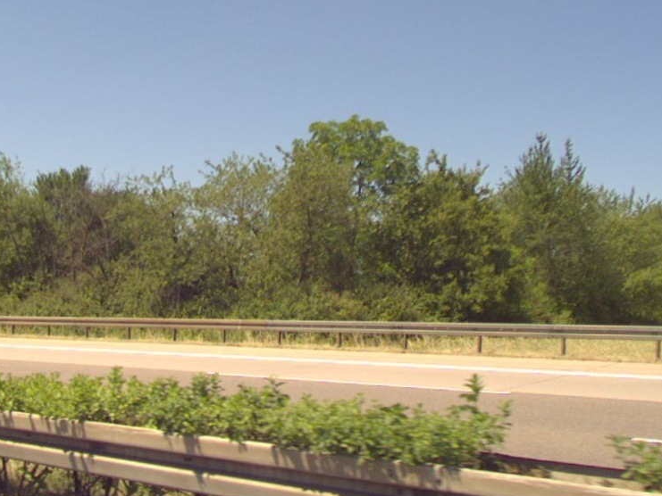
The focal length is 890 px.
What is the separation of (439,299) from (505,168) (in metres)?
34.3

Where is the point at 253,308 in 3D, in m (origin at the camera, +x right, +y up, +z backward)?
(-3.31, -2.46, -37.69)

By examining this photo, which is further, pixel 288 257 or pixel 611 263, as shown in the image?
pixel 611 263

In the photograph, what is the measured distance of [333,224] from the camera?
43.3 m

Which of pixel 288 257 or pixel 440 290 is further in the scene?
pixel 440 290

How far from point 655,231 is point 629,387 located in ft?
187

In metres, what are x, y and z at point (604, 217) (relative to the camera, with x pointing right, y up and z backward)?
(19.35, 2.06, -70.09)

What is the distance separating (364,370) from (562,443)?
28.6 ft

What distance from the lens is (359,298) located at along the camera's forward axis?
1658 inches

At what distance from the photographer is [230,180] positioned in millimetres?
47192

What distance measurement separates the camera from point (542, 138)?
2693 inches

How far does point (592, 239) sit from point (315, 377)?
166ft

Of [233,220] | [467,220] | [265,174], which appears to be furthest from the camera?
[467,220]

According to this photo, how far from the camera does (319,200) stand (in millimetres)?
41574

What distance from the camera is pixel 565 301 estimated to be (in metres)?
64.8

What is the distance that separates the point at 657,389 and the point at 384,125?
1473 inches

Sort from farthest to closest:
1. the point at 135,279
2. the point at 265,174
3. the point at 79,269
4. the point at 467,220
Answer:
the point at 467,220 → the point at 79,269 → the point at 265,174 → the point at 135,279

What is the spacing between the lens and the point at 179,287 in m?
40.2

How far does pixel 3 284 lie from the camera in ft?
158

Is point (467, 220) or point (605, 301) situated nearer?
point (467, 220)

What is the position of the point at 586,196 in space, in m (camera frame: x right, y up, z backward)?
(16.67, 3.29, -64.55)

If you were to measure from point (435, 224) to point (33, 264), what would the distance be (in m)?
21.8

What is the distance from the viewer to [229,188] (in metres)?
45.5
